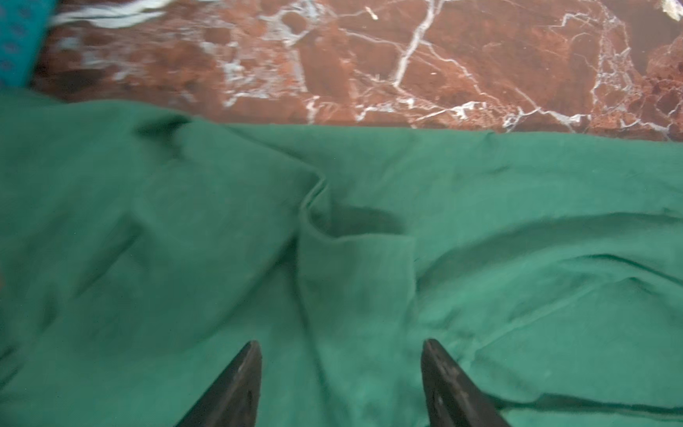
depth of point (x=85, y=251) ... 13.1 cm
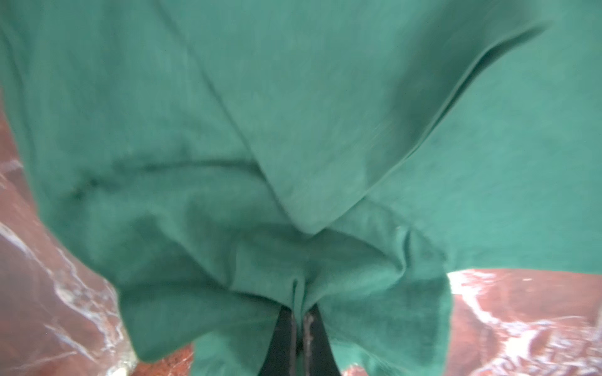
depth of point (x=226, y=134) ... 10.1 cm
